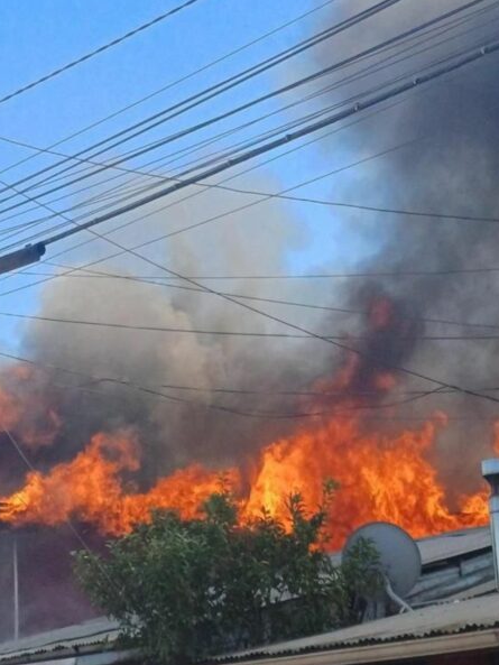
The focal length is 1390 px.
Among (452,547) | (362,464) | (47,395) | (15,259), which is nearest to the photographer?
(15,259)

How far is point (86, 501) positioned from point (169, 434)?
93.0 inches

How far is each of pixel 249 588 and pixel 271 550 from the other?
510mm

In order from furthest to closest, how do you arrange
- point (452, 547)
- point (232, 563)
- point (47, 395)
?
point (47, 395)
point (452, 547)
point (232, 563)

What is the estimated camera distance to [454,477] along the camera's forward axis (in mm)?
27314

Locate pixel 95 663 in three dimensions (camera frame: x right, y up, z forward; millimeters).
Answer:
(-1503, -3243, 13705)

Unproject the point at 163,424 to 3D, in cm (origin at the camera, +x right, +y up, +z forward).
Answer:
(-195, -208, 3157)

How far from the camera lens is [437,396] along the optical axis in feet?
91.5

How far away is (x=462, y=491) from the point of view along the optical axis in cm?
2703

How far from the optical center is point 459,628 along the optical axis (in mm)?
10088

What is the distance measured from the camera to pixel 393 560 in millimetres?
14437

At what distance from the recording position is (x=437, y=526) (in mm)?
25741

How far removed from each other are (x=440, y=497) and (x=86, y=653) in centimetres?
1352

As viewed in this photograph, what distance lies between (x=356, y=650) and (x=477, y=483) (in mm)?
16641

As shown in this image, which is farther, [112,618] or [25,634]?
[25,634]

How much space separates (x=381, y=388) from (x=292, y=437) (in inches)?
82.0

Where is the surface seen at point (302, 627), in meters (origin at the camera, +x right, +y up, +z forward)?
(0.54, -3.01, 14.19)

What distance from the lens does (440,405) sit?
28134 mm

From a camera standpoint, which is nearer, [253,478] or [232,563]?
[232,563]

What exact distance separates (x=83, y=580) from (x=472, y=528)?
8.51m

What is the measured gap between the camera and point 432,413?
1106 inches

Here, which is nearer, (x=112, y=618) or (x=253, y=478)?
(x=112, y=618)

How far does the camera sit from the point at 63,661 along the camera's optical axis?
536 inches
